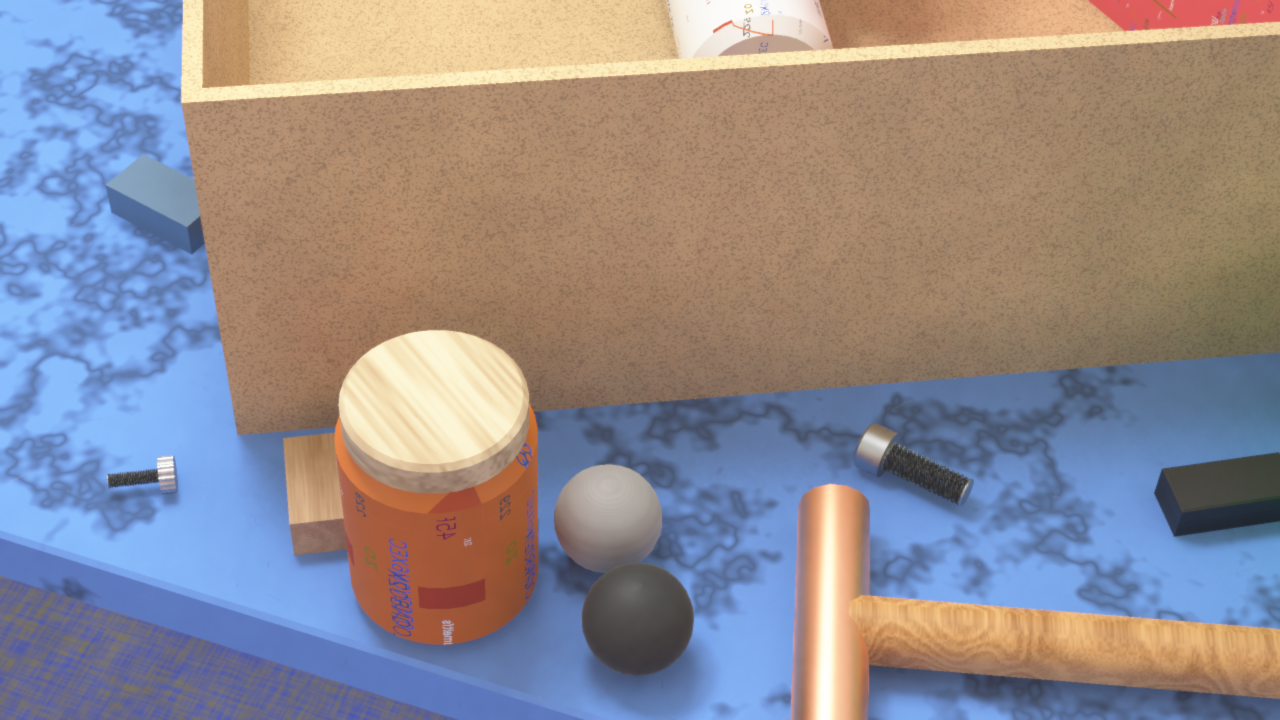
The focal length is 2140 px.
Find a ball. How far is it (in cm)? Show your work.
Location: (637, 619)
Edge pixels: (638, 563), (638, 675)
Span in pixels = 675 - 563 = 112 px
Actual span ~ 3.9 cm
Distance = focal length * actual span / span in pixels = 2140 * 3.9 / 112 = 74.5 cm
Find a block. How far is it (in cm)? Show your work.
Location: (1220, 494)
Edge pixels: (1215, 461), (1224, 529)
Span in pixels = sqrt((1224 - 1215)**2 + (529 - 461)**2) = 69 px
Actual span ~ 2.6 cm
Distance = focal length * actual span / span in pixels = 2140 * 2.6 / 69 = 80.6 cm
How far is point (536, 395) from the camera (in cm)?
84.1
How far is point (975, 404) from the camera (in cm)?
85.7
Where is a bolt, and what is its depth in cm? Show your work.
Location: (908, 465)
Edge pixels: (859, 441), (968, 495)
Span in pixels = sqrt((968 - 859)**2 + (495 - 441)**2) = 122 px
Actual span ~ 4.6 cm
Distance = focal length * actual span / span in pixels = 2140 * 4.6 / 122 = 80.7 cm
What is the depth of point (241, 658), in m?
1.60
